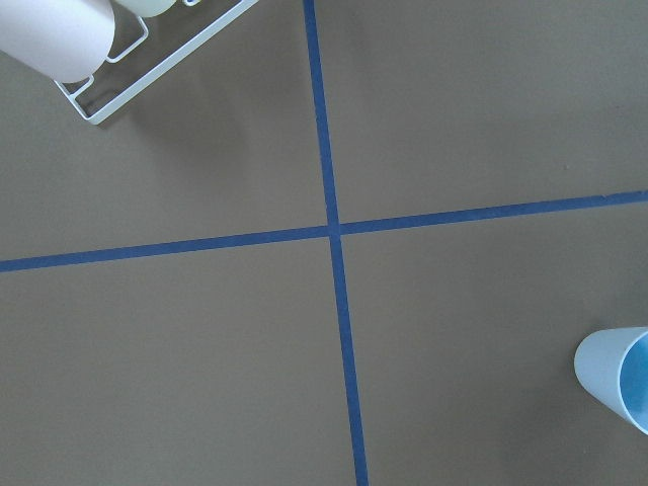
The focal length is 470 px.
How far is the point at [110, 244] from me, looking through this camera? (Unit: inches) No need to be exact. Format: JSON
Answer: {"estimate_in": 16}
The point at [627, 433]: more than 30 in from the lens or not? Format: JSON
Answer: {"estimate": false}
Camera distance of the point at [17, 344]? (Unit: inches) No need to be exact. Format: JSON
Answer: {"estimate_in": 16}
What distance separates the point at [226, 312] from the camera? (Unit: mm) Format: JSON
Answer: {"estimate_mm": 408}
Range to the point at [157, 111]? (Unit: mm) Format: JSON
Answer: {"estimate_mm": 423}
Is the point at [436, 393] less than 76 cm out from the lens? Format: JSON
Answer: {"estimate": true}
